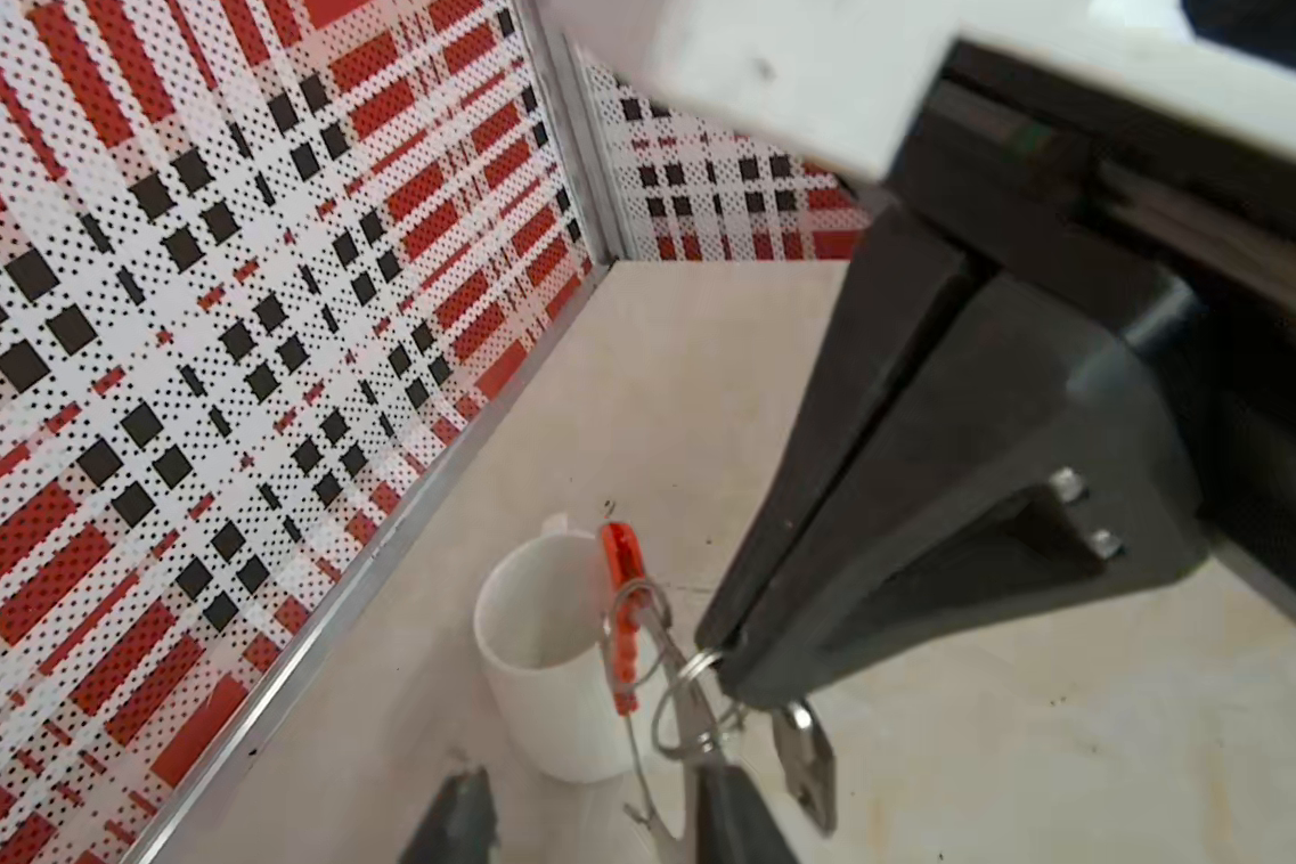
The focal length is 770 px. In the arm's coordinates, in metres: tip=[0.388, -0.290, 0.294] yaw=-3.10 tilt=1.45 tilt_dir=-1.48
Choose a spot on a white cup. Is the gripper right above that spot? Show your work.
White cup: at (549, 593)
Where the gripper would land: below the image
Offset right in the image ≈ -0.091 m
Offset up in the image ≈ 0.233 m
Image right, in the arm's axes = (cos(yaw), sin(yaw)) = (cos(-3.10), sin(-3.10)) = (-0.999, -0.042)
Image up, in the arm's axes = (-sin(yaw), cos(yaw)) = (0.042, -0.999)
Move = offset right × image right + offset up × image up = -0.091 × (-0.999, -0.042) + 0.233 × (0.042, -0.999) = (0.101, -0.229) m
Goal = tip + move = (0.388, -0.290) + (0.101, -0.229) = (0.489, -0.519) m
Length of the move = √(0.101² + (-0.229)²) = 0.250 m
Lined up (within 0.02 m)? 0.250 ≥ 0.02, so no
